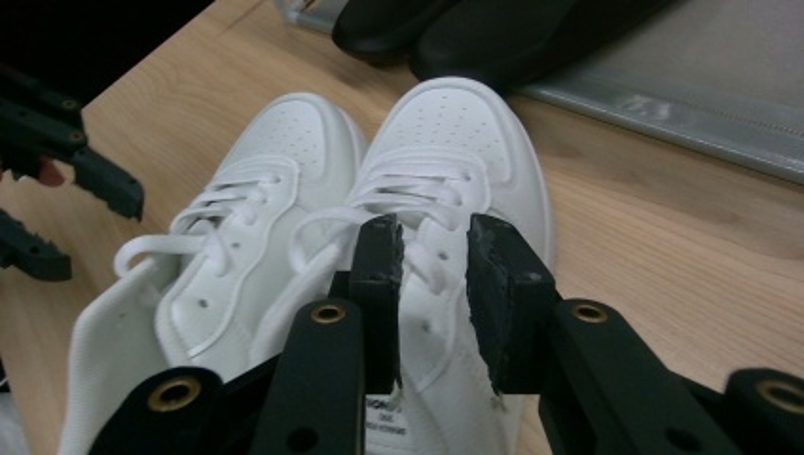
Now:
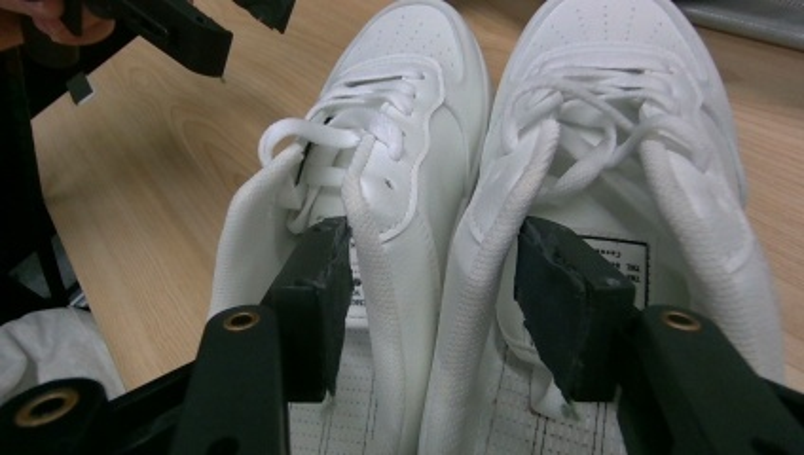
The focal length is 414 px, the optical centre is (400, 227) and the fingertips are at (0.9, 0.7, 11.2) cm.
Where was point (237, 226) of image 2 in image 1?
[83, 343]
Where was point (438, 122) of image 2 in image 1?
[286, 223]
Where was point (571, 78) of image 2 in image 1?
[385, 188]
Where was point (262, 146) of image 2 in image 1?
[118, 261]
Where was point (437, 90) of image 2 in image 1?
[289, 191]
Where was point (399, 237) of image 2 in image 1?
[210, 349]
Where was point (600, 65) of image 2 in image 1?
[411, 173]
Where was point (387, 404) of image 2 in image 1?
out of view
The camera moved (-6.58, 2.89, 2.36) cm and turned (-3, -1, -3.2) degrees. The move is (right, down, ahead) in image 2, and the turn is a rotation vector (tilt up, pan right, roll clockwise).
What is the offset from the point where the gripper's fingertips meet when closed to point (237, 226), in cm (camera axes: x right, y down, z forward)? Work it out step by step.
Same point in image 1: (83, 343)
Lens distortion: small
Corrected for the turn = (83, 343) rotated by (3, 1, 3.2) degrees = (93, 301)
Shift in x = 93 - 237 = -144 px
Pixels from centre = 93 - 400 = -307 px
Depth = (focal length * move right - pixels from centre * move ahead) / shift = (414 * (-6.58) - (-307) * 2.36) / (-144) = (-2724.12 - (-724.52)) / (-144) = -1999.6 / (-144) = 13.9 cm
Right of the camera = (x - centre x) * depth / focal length = (237 - 400) * 13.9 / 414 = -5.5 cm
Down from the camera = (y - centre y) * depth / focal length = (226 - 227) * 13.9 / 414 = 0.0 cm
From the fingertips = (right, down, depth) - fingertips = (-5.5, 0.0, 13.9) - (0.9, 0.7, 11.2) = (-6.4, -0.7, 2.7) cm
Between the fingers? no
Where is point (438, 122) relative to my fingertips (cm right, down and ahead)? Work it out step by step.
Same point in image 1: (286, 223)
Lens distortion: small
Corrected for the turn = (286, 223) rotated by (3, 1, 3.2) degrees = (294, 195)
Shift in x = 294 - 438 = -144 px
Pixels from centre = 294 - 400 = -106 px
Depth = (focal length * move right - pixels from centre * move ahead) / shift = (414 * (-6.58) - (-106) * 2.36) / (-144) = (-2724.12 - (-250.16)) / (-144) = -2473.96 / (-144) = 17.2 cm
Right of the camera = (x - centre x) * depth / focal length = (438 - 400) * 17.2 / 414 = 1.6 cm
Down from the camera = (y - centre y) * depth / focal length = (122 - 227) * 17.2 / 414 = -4.4 cm
From the fingertips = (right, down, depth) - fingertips = (1.6, -4.4, 17.2) - (0.9, 0.7, 11.2) = (0.7, -5.1, 6.0) cm
Between the fingers? no
